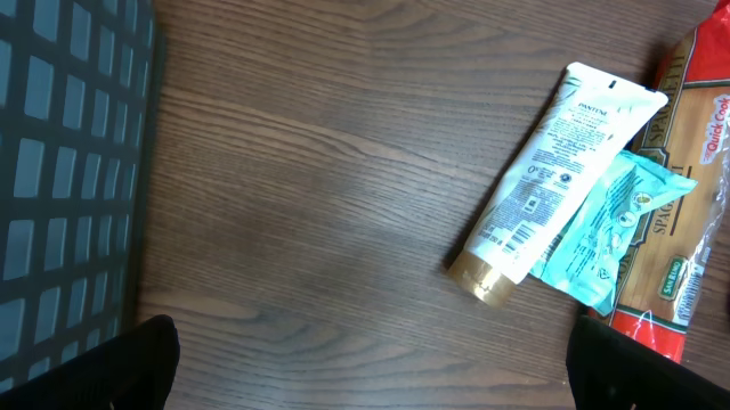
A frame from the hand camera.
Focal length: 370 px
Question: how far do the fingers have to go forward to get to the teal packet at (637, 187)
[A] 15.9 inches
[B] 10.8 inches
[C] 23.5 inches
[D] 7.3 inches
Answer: D

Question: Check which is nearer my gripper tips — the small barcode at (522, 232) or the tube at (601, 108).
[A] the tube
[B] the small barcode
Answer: B

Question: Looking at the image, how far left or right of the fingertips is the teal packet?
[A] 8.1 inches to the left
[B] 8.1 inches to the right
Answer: B

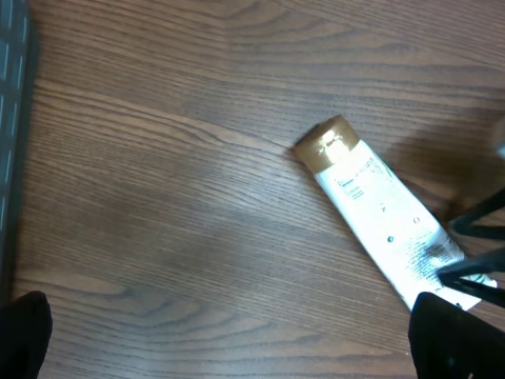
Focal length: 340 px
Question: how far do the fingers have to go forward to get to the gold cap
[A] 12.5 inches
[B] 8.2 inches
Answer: B

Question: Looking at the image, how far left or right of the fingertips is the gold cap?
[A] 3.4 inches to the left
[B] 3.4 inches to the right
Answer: B

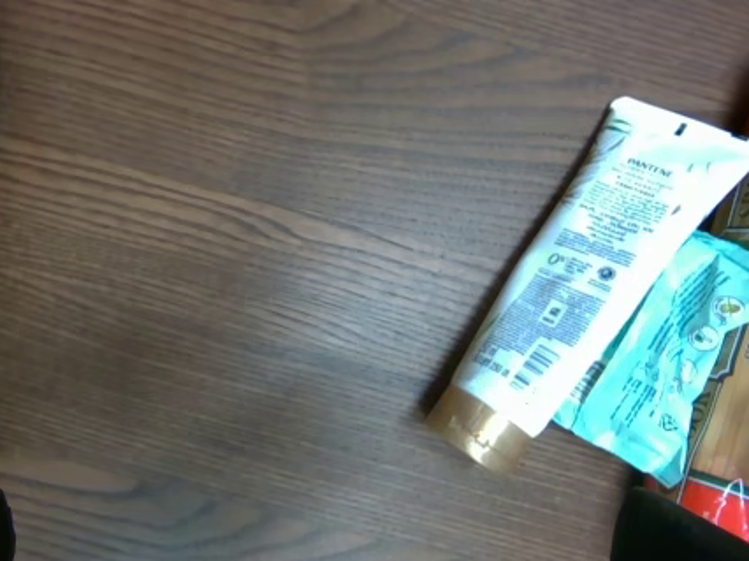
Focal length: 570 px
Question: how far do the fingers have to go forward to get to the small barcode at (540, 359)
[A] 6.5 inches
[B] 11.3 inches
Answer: A

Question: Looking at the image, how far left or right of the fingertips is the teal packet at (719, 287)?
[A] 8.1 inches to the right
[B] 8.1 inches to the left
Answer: A

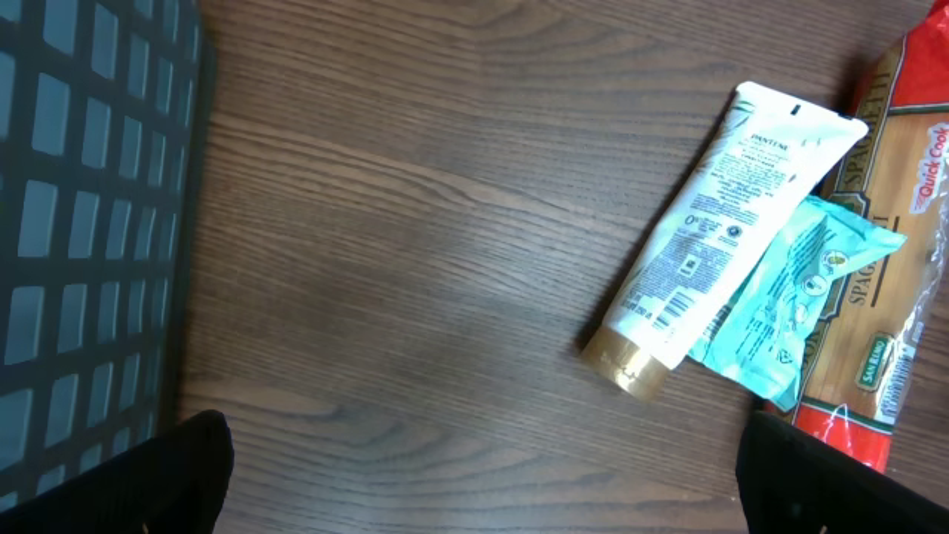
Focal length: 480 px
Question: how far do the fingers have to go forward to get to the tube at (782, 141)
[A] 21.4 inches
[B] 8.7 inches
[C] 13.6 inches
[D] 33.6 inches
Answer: B

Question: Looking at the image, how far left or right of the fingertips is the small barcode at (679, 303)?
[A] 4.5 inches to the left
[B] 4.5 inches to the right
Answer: B

